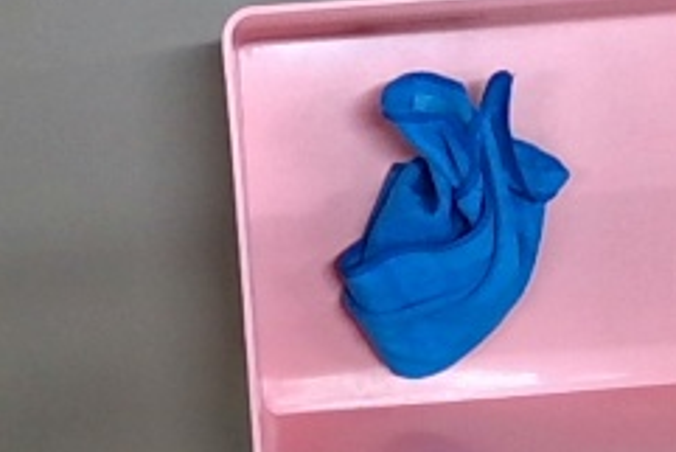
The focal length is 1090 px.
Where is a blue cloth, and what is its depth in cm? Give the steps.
Position in the image: (436, 273)
Edge pixels: (409, 377), (491, 76)
Size in pixels = √((491 - 409)² + (377 - 76)²) = 312 px
True size ≈ 17.3 cm
Distance = focal length · true size / size in pixels = 1090 · 17.3 / 312 = 60.4 cm
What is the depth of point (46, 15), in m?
0.60
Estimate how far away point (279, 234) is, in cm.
62.0
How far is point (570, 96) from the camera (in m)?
0.61
